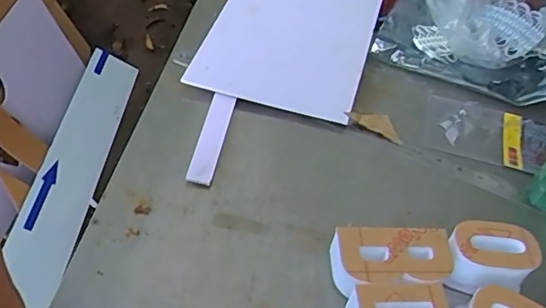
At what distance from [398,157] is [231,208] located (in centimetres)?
22.4

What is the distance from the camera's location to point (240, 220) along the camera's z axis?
0.58 m

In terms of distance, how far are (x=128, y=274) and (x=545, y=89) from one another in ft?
1.95

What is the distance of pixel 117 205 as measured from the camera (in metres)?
0.57

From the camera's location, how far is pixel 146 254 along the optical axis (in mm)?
545

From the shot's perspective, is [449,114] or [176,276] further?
[449,114]

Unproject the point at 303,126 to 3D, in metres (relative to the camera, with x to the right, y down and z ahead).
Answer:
(0.038, -0.034, 0.691)

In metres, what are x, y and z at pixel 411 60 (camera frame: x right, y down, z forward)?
(0.196, -0.132, 0.784)

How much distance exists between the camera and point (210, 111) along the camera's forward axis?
68.6cm

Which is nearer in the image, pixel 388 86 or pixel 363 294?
pixel 363 294

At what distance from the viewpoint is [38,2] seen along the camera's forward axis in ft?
5.12

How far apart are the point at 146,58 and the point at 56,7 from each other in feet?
1.06

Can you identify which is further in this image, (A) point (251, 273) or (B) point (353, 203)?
(B) point (353, 203)

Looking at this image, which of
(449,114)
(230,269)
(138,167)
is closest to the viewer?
(230,269)

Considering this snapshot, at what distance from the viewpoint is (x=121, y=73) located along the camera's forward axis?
5.876ft

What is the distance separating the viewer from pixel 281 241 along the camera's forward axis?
57.8 cm

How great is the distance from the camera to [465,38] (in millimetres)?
779

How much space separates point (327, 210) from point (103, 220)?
242 millimetres

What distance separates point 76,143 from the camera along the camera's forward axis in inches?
62.80

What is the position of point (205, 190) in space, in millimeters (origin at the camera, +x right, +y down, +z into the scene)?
(-75, 40, 605)

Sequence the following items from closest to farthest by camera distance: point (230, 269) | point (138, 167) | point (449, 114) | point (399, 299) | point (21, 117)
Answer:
point (399, 299), point (230, 269), point (138, 167), point (449, 114), point (21, 117)

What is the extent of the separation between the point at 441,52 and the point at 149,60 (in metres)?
1.26

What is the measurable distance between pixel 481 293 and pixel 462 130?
246 millimetres
